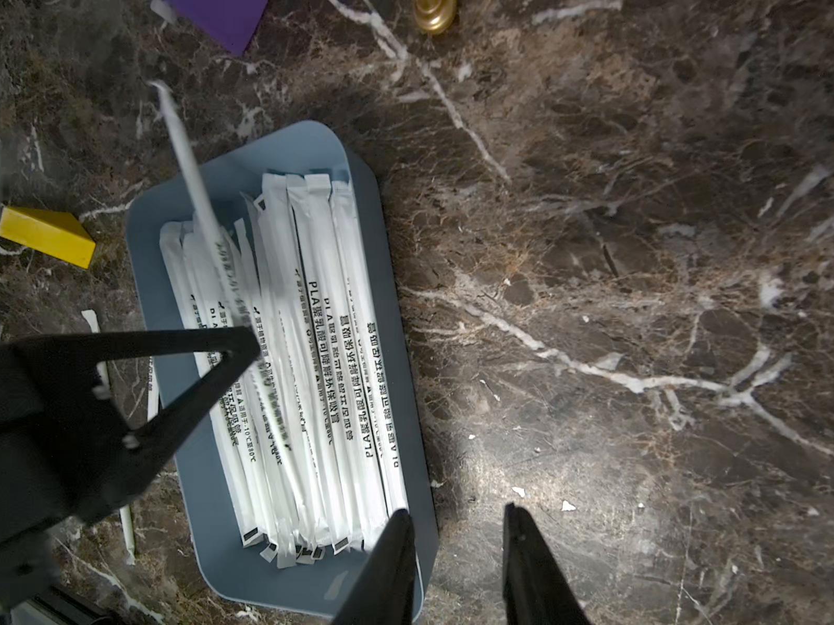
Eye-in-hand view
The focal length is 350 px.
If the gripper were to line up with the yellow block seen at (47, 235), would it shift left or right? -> Left, as far as I can tell.
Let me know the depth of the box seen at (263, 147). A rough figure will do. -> Around 20 cm.
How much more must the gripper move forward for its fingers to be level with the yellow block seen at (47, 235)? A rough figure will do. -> Roughly 24 cm.
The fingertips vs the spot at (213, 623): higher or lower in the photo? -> In the photo, the fingertips appear higher than the spot at (213, 623).
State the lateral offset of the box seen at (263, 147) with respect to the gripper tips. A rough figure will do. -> About 11 cm left.
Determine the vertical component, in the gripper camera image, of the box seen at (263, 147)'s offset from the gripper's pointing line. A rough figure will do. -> Estimate: 8 cm up.
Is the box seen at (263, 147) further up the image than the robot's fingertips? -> Yes.
